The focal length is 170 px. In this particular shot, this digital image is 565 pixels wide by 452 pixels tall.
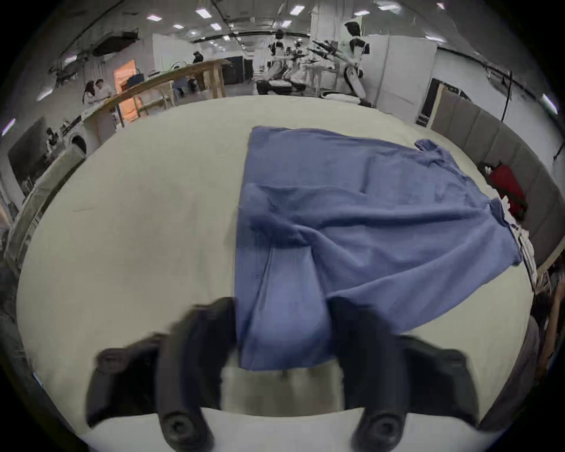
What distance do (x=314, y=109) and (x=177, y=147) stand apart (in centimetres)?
42.2

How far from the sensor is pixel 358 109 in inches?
22.77

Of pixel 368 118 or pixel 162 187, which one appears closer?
pixel 162 187

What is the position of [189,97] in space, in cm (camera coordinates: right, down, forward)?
(-309.5, -426.8, 386.0)

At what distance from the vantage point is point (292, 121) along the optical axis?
13.42 inches

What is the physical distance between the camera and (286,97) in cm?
60.3

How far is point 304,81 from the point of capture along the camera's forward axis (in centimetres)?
324.8

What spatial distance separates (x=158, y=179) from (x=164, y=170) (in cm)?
2.1

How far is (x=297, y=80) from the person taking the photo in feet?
10.58

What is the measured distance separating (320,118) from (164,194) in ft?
1.34

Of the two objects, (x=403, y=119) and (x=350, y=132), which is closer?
(x=350, y=132)

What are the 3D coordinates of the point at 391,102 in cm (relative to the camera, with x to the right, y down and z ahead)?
(185.4, -211.8, 193.6)

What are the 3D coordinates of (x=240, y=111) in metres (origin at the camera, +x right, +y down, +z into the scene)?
(-0.126, -0.346, 0.414)

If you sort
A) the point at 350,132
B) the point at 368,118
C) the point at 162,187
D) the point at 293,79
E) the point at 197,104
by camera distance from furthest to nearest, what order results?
the point at 293,79
the point at 197,104
the point at 368,118
the point at 350,132
the point at 162,187

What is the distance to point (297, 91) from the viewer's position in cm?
337.4

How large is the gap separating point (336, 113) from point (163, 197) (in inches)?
21.08

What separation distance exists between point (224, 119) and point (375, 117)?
0.56 metres

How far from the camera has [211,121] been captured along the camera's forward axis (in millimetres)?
350

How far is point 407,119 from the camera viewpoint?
1776mm

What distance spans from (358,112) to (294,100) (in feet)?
0.86

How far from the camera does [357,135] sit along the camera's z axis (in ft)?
1.03

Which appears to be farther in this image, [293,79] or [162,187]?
[293,79]

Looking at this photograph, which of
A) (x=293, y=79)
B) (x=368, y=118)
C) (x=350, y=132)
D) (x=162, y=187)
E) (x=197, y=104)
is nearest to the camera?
(x=162, y=187)
